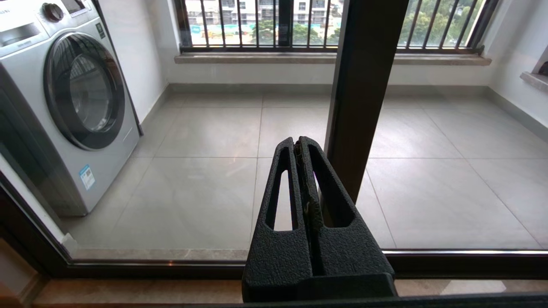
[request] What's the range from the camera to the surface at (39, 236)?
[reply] That's 0.925m.
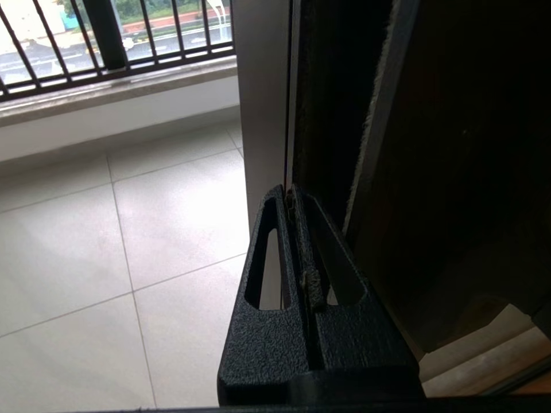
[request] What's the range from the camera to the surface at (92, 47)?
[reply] That's 1.591m.
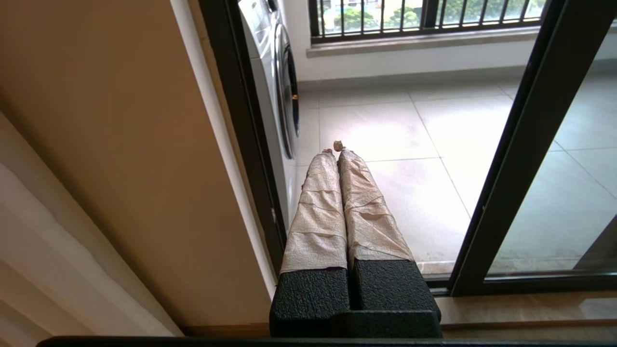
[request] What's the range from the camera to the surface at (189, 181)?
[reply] That's 0.567m.
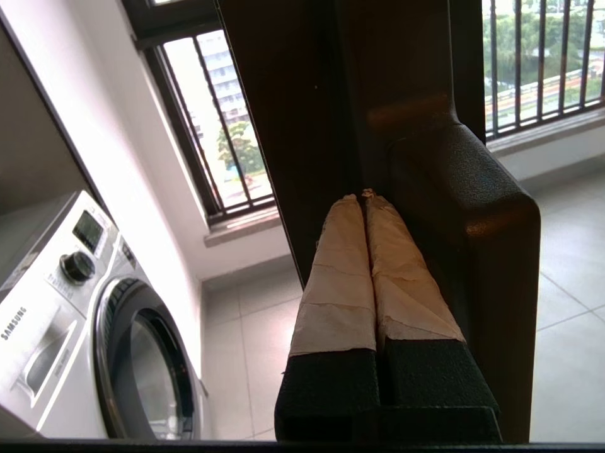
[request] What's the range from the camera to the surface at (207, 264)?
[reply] That's 1.979m.
